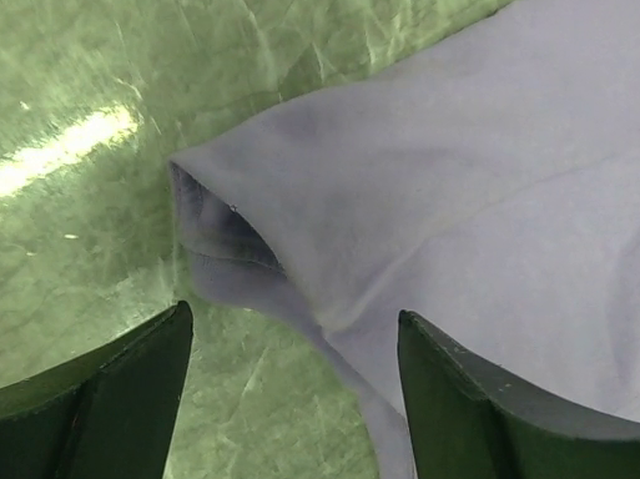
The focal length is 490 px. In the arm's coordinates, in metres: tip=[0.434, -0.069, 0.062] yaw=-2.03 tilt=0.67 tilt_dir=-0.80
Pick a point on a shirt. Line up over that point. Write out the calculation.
Shirt: at (514, 147)
Going straight down, the gripper lands at: (268, 276)
Gap right in the image ≈ 0.107 m
Gap up in the image ≈ 0.051 m
Image right, in the arm's axes = (cos(yaw), sin(yaw)) = (cos(-2.03), sin(-2.03)) = (-0.443, -0.896)
Image up, in the arm's axes = (-sin(yaw), cos(yaw)) = (0.896, -0.443)
Move = gap right × image right + gap up × image up = 0.107 × (-0.443, -0.896) + 0.051 × (0.896, -0.443) = (-0.002, -0.118) m
Goal = tip + move = (0.434, -0.069) + (-0.002, -0.118) = (0.432, -0.187) m
Length of the move = √((-0.002)² + (-0.118)²) = 0.118 m
Lined up to begin with (within 0.02 m)? 0.118 ≥ 0.02, so no
